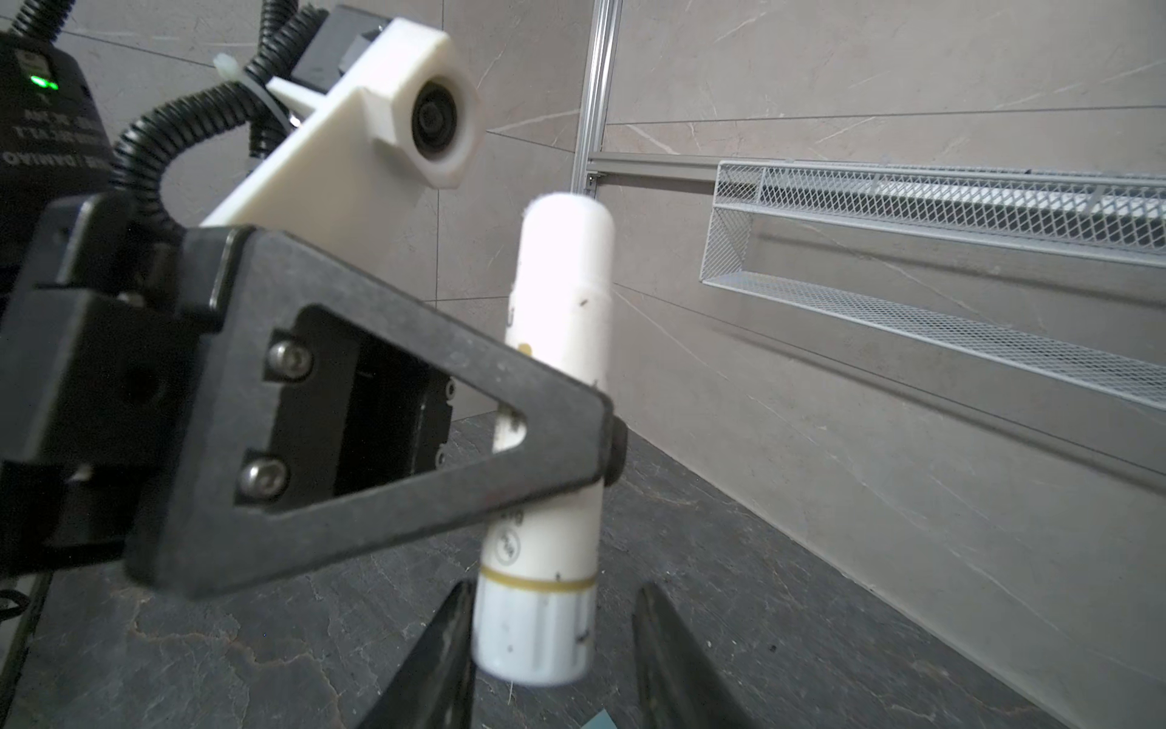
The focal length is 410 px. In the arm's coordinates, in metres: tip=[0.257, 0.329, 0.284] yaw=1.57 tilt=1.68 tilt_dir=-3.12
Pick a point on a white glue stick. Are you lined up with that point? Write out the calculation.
White glue stick: pixel (562, 303)
Going straight down, the gripper lands at: (553, 598)
Error right in the image ≈ -0.007 m (measured parallel to the ground, though from here the point appears right of the landing spot)
Error up in the image ≈ 0.016 m
Image right, in the arm's axes = (cos(yaw), sin(yaw)) = (cos(1.57), sin(1.57)) = (0.001, 1.000)
Image up, in the arm's axes = (-sin(yaw), cos(yaw)) = (-1.000, 0.001)
Move = error right * image right + error up * image up = -0.007 * (0.001, 1.000) + 0.016 * (-1.000, 0.001) = (-0.016, -0.007) m
New position = tip + move = (0.257, 0.329) + (-0.016, -0.007) = (0.241, 0.322) m
Distance to move = sqrt((-0.016)^2 + (-0.007)^2) = 0.017 m
Lined up (within 0.02 m)? 0.017 < 0.02, so yes
